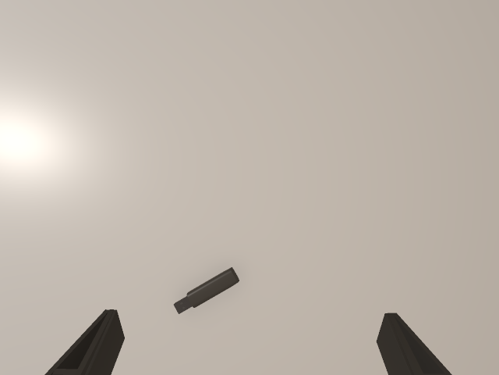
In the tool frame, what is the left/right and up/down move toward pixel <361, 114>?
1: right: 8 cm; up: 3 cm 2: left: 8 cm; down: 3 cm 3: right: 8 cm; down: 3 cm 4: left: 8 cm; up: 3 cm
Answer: 1
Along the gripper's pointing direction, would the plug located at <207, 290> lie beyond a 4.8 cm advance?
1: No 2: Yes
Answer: 2
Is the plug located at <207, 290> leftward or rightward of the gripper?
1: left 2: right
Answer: 1
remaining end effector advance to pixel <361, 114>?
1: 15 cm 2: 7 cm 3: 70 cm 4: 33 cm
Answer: 1
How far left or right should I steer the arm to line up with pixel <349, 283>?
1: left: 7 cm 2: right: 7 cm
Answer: 2
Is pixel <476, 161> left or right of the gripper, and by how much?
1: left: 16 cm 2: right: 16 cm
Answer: 2
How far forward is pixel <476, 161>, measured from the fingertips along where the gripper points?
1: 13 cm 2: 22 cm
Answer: 1
